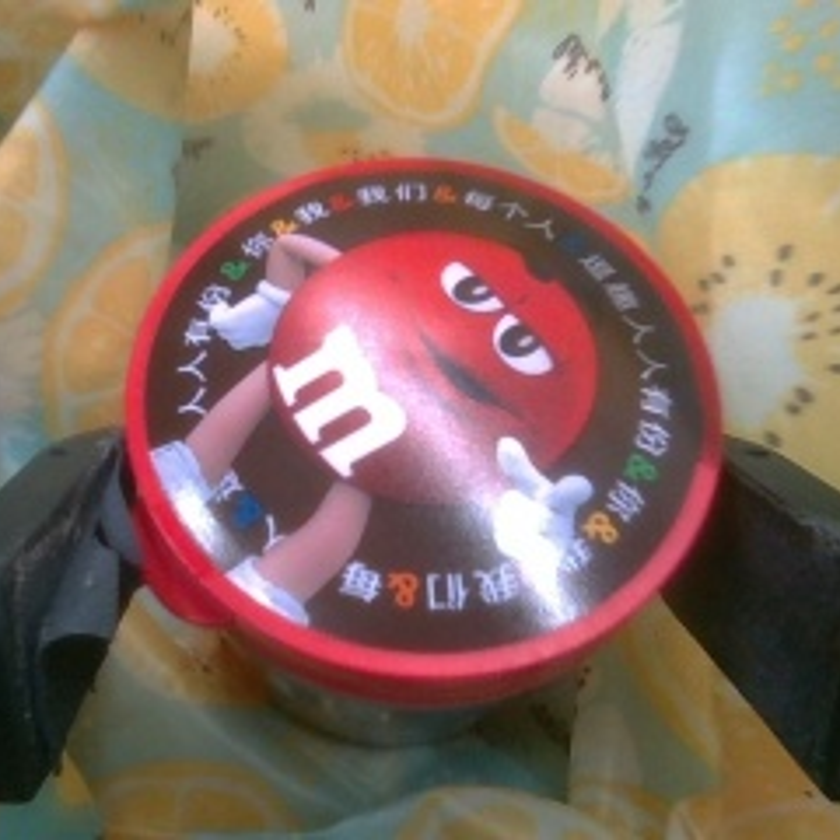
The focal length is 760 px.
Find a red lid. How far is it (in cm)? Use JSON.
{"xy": [425, 418], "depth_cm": 7.6}
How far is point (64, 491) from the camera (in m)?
0.07
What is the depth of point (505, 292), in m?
0.08
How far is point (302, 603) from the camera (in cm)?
7.0
